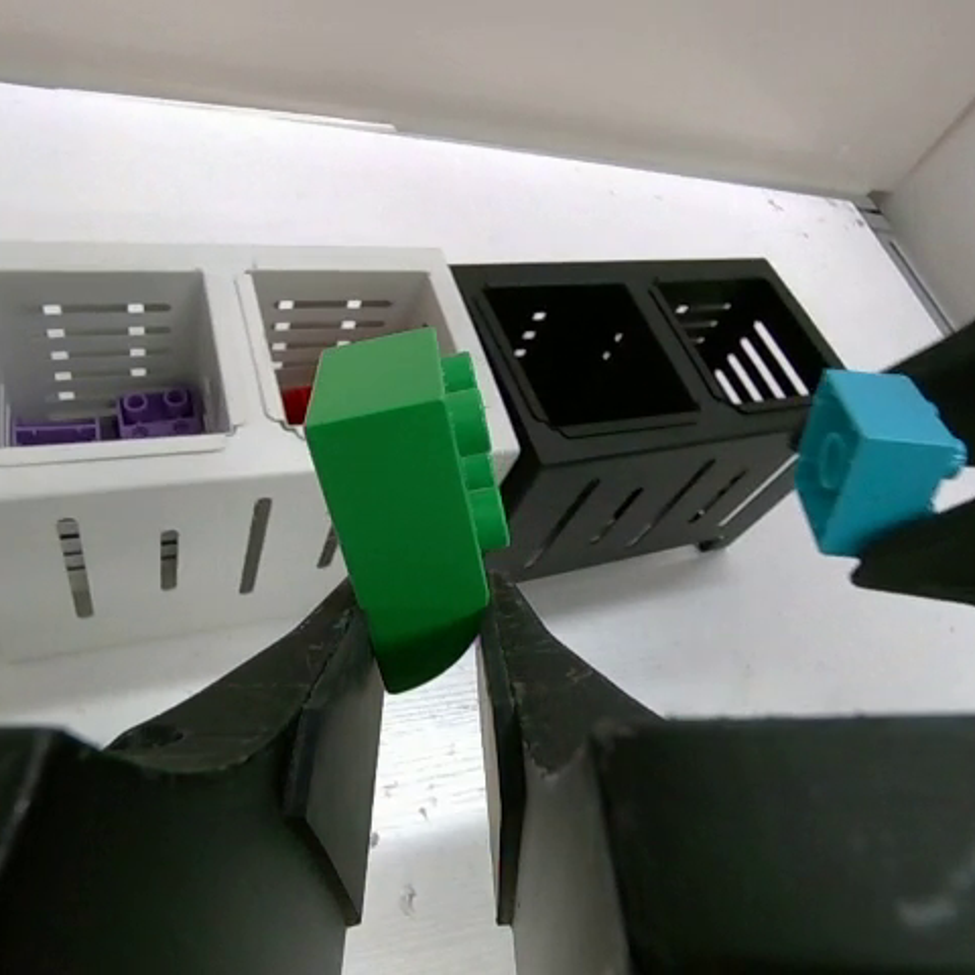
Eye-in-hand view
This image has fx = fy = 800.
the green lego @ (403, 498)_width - 1.0 in
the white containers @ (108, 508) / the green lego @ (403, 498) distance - 6.8 in
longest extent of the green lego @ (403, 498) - 2.0 in
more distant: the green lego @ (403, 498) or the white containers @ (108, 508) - The white containers
